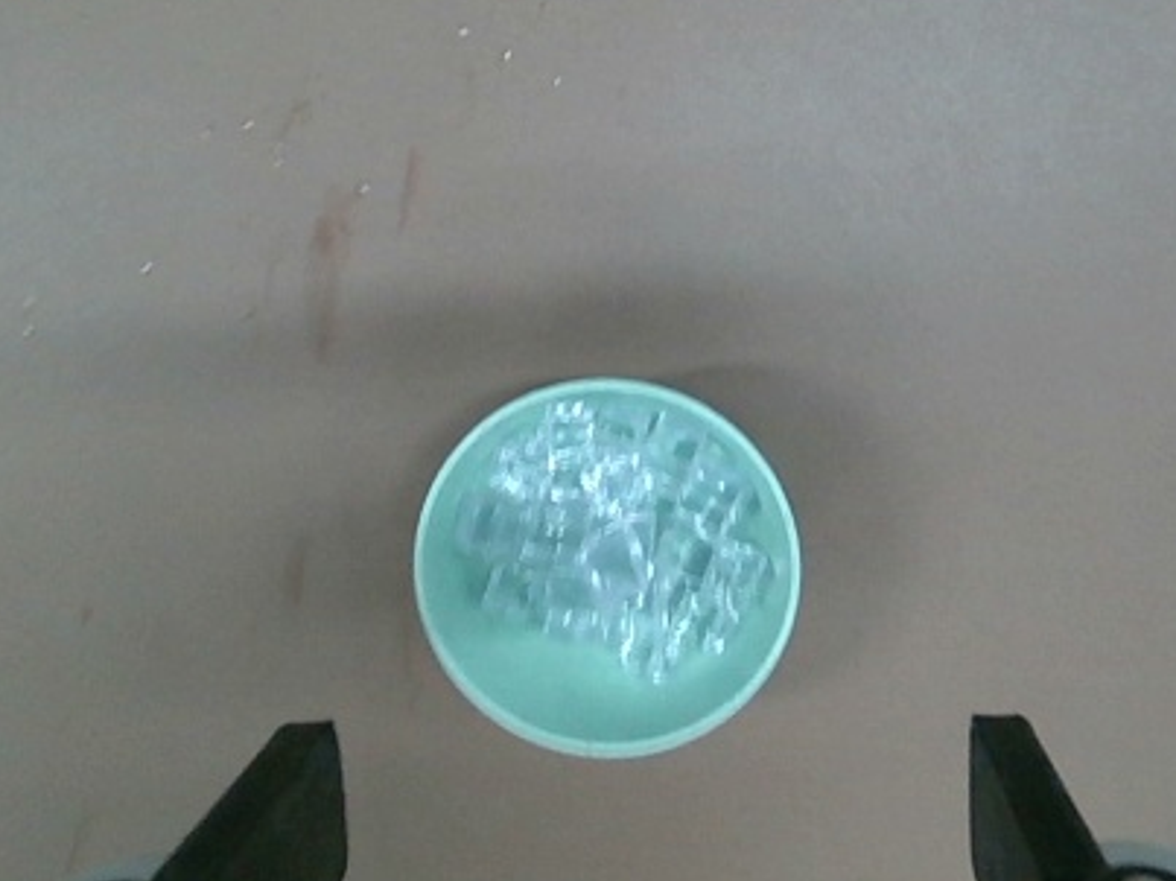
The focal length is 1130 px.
(1) In the picture, would the pale green bowl at pixel (564, 695) be moved right or left to get to the stain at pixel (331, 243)?
[1] right
[2] left
Solution: [2]
(2) Based on the image, is the pale green bowl at pixel (564, 695) more than 5 cm across?
[1] Yes
[2] No
Solution: [1]
(3) To reach the stain, which vertical direction in the picture must the pale green bowl at pixel (564, 695) travel?
[1] down
[2] up
Solution: [2]
